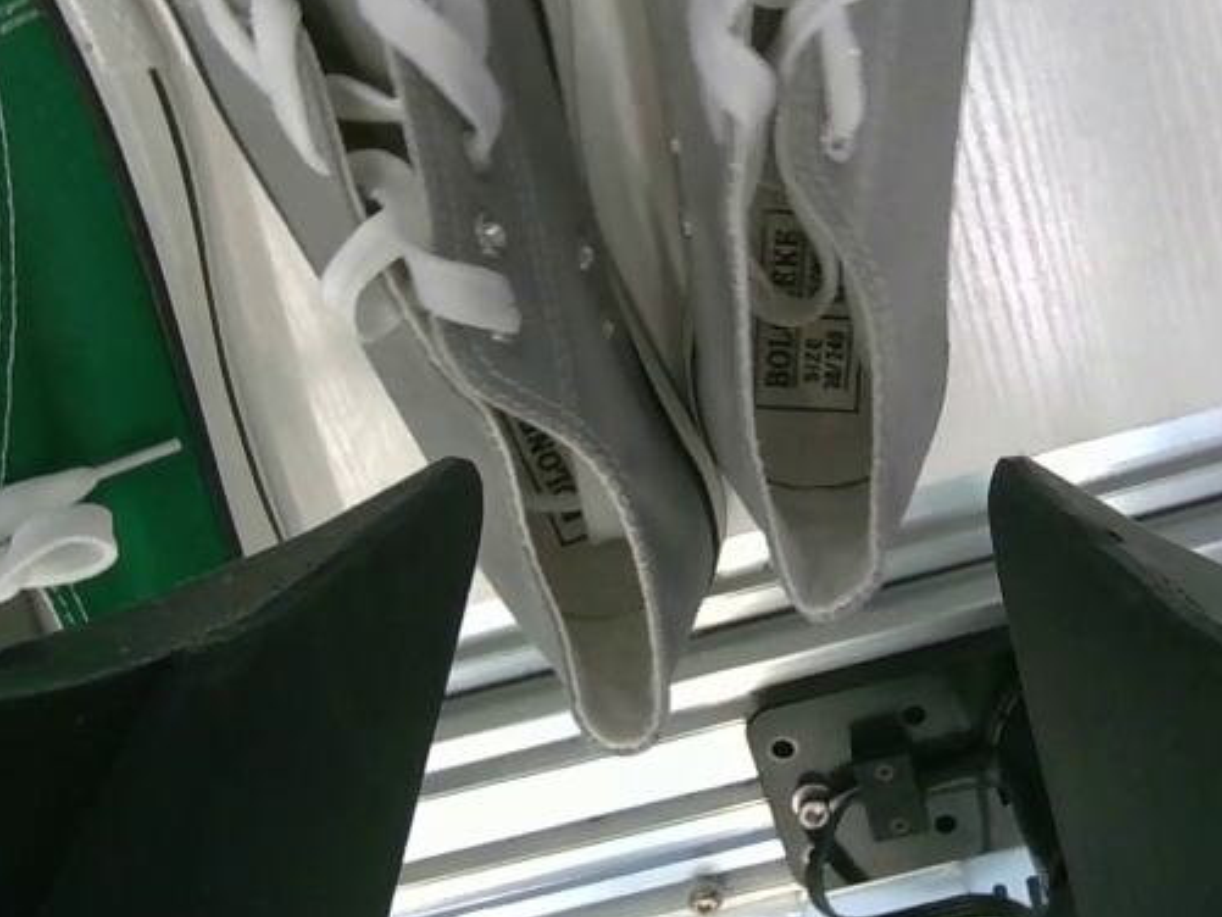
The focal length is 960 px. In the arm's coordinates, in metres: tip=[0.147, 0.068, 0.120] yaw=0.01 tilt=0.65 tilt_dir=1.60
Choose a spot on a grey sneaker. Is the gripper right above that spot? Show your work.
Grey sneaker: at (374, 57)
Spot straight below the gripper: (738, 399)
Error right in the image ~ -0.072 m
Error up in the image ~ 0.066 m
Image right, in the arm's axes = (cos(yaw), sin(yaw)) = (cos(0.01), sin(0.01)) = (1.000, 0.010)
Image up, in the arm's axes = (-sin(yaw), cos(yaw)) = (-0.010, 1.000)
Move = error right * image right + error up * image up = -0.072 * (1.000, 0.010) + 0.066 * (-0.010, 1.000) = (-0.073, 0.065) m
Target = tip + move = (0.147, 0.068) + (-0.073, 0.065) = (0.074, 0.133) m
Distance to move = sqrt((-0.073)**2 + 0.065**2) = 0.098 m
Lined up (within 0.02 m)? 0.098 >= 0.02, so no
